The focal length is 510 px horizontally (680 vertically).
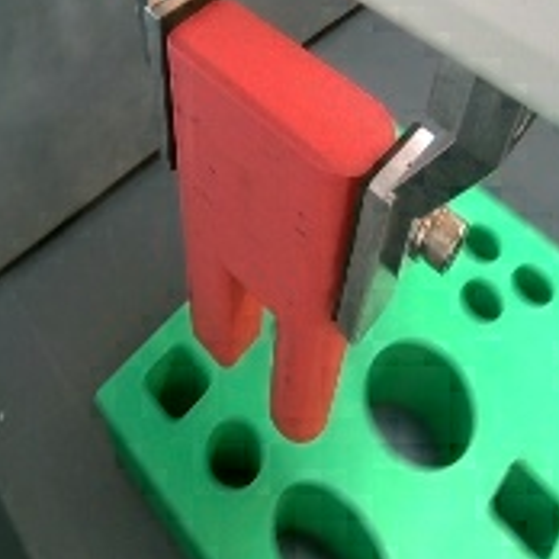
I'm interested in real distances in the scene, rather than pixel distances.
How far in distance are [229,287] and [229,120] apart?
2.03 inches

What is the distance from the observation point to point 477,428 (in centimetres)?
24.5

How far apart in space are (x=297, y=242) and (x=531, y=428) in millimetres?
177

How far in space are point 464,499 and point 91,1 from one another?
33.3cm

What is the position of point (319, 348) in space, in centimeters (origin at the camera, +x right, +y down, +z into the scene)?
(1.2, 1.5, 14.9)

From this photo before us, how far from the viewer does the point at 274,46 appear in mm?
130

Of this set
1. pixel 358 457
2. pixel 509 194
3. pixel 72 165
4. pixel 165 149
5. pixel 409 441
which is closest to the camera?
pixel 165 149

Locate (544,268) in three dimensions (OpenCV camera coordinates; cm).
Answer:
(14.9, -0.4, 29.8)

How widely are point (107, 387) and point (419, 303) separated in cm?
16.6

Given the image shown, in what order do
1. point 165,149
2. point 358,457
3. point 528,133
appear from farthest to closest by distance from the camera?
point 528,133
point 358,457
point 165,149

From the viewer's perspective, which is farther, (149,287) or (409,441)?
(149,287)

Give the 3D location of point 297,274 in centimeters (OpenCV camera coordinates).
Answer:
(0.4, -0.1, 13.5)

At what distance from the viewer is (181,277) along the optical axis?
0.338m

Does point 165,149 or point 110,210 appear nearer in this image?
point 165,149

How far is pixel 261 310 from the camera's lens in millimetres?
191

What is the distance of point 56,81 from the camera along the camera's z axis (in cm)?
34.0

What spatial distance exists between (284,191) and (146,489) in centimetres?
17.1

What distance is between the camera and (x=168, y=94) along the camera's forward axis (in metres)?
0.141

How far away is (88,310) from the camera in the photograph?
320 millimetres

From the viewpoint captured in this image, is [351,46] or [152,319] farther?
[351,46]

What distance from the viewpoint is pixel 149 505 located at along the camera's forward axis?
0.262 m

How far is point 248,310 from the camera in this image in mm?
183

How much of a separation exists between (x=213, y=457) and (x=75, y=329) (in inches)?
4.95
